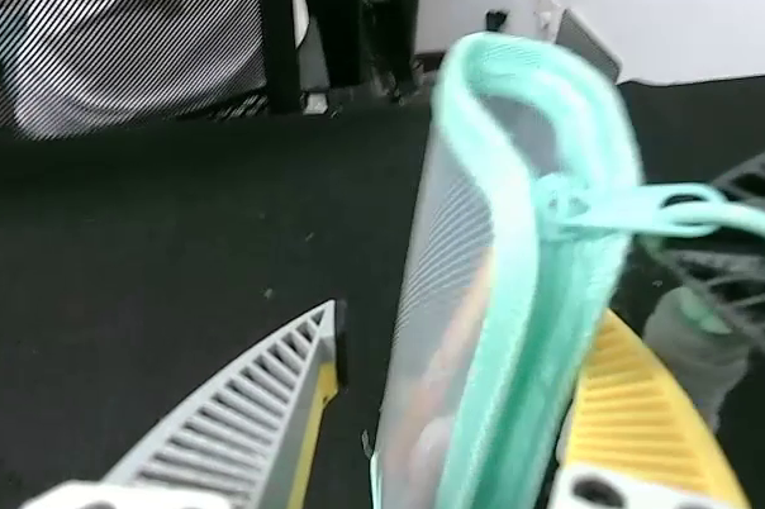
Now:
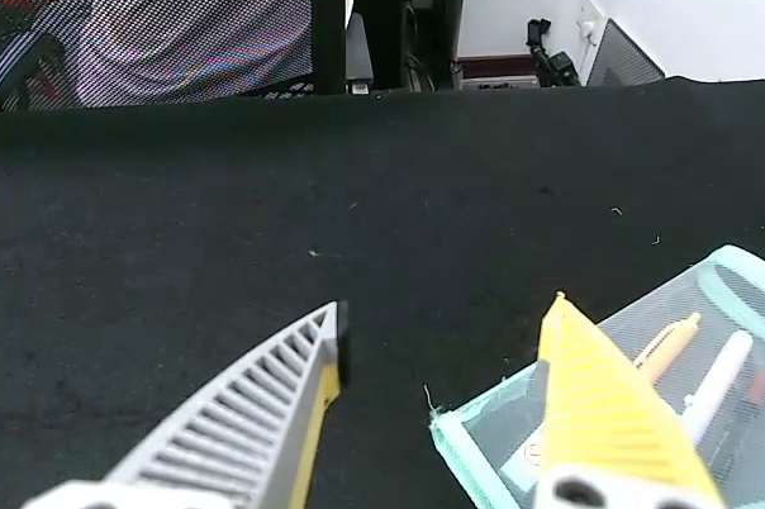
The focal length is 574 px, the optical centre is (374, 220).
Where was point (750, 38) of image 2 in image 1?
[703, 26]
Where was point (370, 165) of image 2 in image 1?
[325, 191]
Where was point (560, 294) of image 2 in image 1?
hidden
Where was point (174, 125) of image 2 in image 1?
[116, 159]
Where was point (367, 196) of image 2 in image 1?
[324, 226]
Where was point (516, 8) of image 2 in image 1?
[472, 0]
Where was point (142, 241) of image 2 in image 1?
[85, 290]
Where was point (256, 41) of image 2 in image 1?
[204, 62]
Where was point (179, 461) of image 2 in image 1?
on the gripper
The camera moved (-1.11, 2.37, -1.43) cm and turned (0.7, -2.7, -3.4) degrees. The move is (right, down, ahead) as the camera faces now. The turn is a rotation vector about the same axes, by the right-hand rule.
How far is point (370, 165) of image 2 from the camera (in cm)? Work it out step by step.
Same point in image 1: (325, 191)
Lens distortion: small
With the camera's turn undone = (325, 191) rotated by (-0.7, 2.7, 3.4) degrees = (354, 196)
Shift in y = 196 - 165 = 31 px
Pixels from centre = 196 - 220 = -24 px
Depth = (focal length × move down - pixels from centre × move ahead) / shift = (574 × 2.37 - (-24) × (-1.43)) / 31 = (1360.38 - 34.32) / 31 = 1326.06 / 31 = 42.8 cm
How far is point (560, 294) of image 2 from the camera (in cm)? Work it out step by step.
Same point in image 1: hidden, so can't triangulate
Estimated depth ≈ 34.7 cm
